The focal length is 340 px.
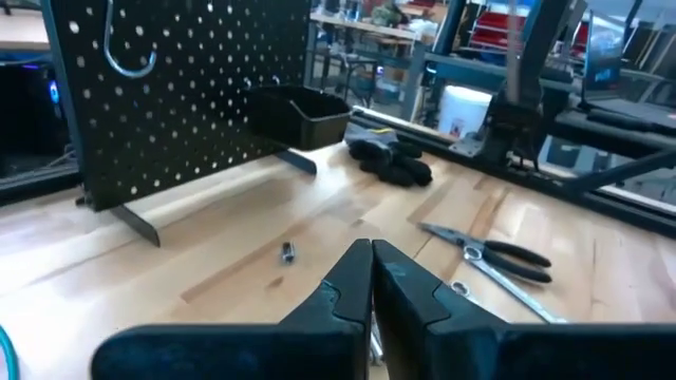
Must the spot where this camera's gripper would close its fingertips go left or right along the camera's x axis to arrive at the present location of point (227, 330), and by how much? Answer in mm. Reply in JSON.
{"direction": "left", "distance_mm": 22}

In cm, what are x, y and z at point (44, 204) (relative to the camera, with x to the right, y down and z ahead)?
(-31.9, 1.2, 36.4)

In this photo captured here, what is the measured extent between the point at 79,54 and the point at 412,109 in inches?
112.66

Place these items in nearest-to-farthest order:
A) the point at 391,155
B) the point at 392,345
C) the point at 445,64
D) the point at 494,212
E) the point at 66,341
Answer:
the point at 392,345, the point at 66,341, the point at 494,212, the point at 391,155, the point at 445,64

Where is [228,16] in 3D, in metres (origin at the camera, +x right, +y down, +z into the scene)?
(-0.123, -0.193, 0.371)

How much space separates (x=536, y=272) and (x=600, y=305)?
0.227 feet

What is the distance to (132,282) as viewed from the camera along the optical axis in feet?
0.949

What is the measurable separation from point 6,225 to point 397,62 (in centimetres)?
305.8

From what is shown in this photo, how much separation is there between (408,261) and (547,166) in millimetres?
742

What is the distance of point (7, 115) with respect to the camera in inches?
76.32

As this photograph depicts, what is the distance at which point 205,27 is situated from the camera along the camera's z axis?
0.353 metres

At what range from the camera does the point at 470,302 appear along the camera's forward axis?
2.59 inches

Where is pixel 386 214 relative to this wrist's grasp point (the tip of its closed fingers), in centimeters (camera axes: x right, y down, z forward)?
(5.0, 0.9, 34.6)

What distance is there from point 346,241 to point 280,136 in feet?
0.470

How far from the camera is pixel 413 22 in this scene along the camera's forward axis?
2.730m

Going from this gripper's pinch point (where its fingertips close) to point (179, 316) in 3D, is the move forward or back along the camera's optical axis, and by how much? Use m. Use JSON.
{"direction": "forward", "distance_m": 0.158}

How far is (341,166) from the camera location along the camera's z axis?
57.5 centimetres

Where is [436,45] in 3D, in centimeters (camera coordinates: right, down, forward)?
(31.9, -49.3, 113.5)

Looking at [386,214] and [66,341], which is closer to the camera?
[66,341]

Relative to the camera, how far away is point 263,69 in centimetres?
44.1

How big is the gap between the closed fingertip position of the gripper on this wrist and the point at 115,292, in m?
0.265

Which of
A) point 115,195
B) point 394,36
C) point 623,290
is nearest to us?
point 115,195

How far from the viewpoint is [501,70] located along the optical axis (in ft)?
3.338

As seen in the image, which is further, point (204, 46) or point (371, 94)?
point (371, 94)

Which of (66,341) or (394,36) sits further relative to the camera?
(394,36)

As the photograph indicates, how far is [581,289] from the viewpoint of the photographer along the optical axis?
1.231ft

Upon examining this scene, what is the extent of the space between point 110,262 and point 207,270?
0.086 m
